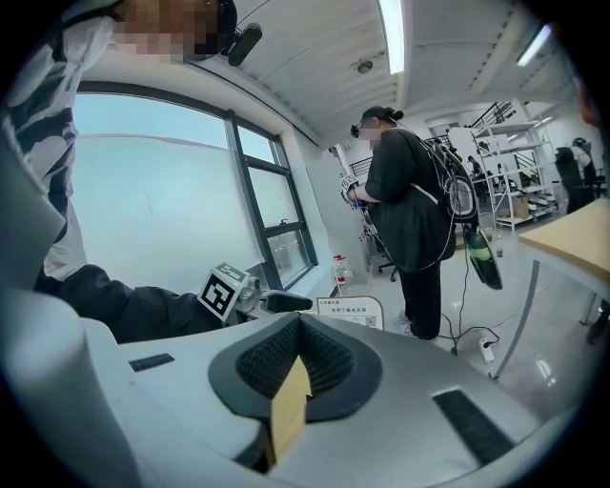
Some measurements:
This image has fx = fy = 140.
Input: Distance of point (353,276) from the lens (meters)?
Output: Depth: 1.877 m.
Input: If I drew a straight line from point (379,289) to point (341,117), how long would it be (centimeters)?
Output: It comes to 306.5 cm.
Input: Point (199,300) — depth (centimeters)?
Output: Roughly 21.2 cm from the viewpoint.
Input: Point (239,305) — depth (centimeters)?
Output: 22.6 cm from the camera.
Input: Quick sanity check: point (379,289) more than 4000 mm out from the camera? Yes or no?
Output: no
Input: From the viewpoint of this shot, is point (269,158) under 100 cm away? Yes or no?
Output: no
